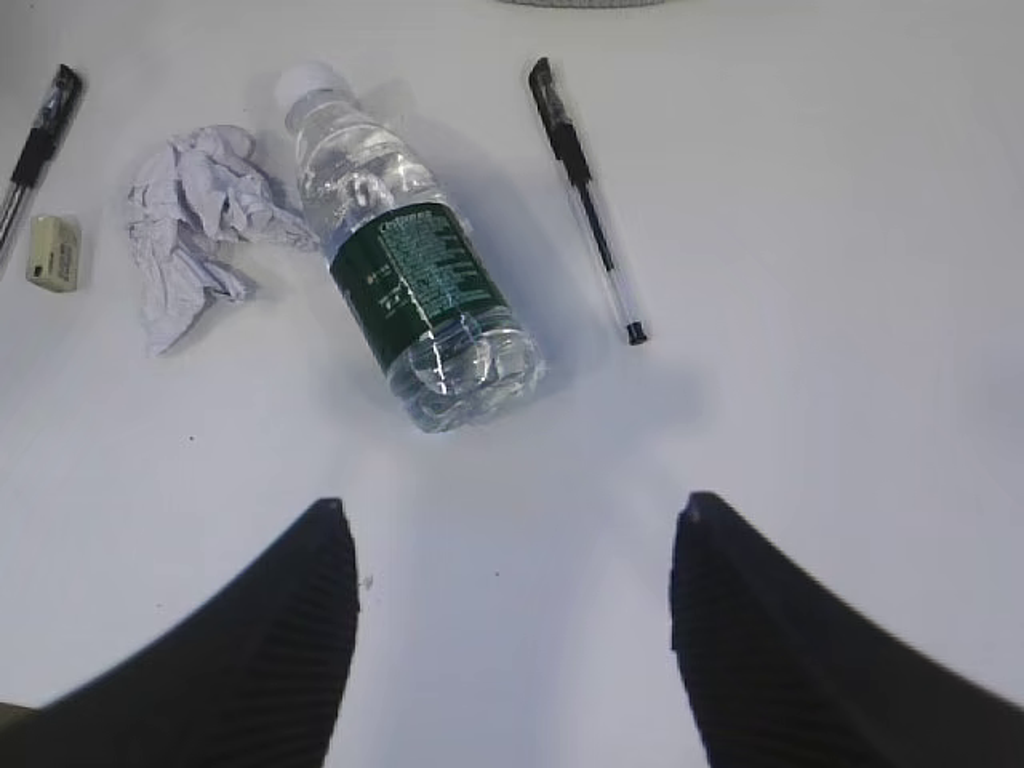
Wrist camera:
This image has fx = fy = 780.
1. Is the bottle small enough across to fit a 1 inch opening?
No.
2. In the real world, how long is the bottle (inches)? Just the number.
7.1
3. Which is farther out, the bottle or the waste paper?
waste paper
4. What distance separates the eraser from the camera (inches)? Just the number.
14.7
5. How far is the waste paper at (194, 232) away from the eraser at (52, 250) (inches)? Just the number.
2.8
